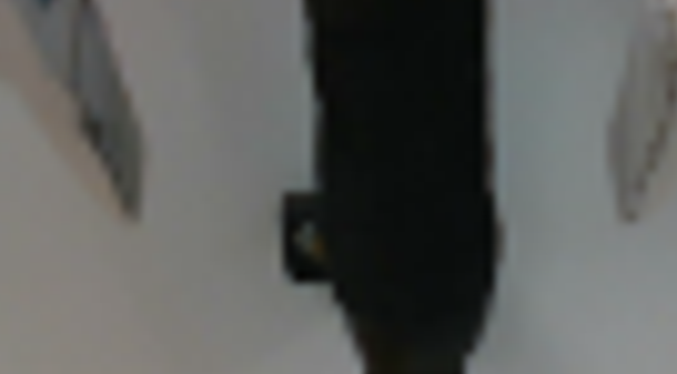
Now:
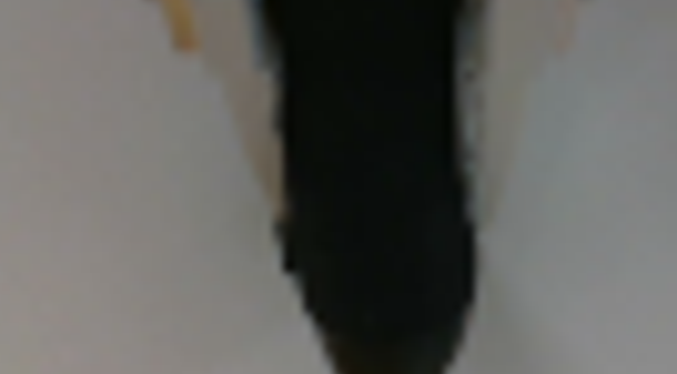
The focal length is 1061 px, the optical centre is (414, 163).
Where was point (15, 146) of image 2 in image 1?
out of view
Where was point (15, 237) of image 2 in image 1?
out of view
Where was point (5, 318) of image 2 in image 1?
out of view
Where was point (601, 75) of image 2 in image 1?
[236, 88]
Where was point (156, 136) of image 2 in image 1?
out of view
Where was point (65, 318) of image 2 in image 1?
out of view
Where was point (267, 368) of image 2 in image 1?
out of view
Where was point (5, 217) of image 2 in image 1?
out of view
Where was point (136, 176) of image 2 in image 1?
out of view
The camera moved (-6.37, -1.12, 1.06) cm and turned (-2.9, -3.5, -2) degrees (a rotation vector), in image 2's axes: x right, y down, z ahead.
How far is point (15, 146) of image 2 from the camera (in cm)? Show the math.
In image 1: out of view, so can't triangulate
Estimated depth ~ 24.6 cm
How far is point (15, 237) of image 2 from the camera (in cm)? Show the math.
In image 1: out of view, so can't triangulate
Estimated depth ~ 25.8 cm
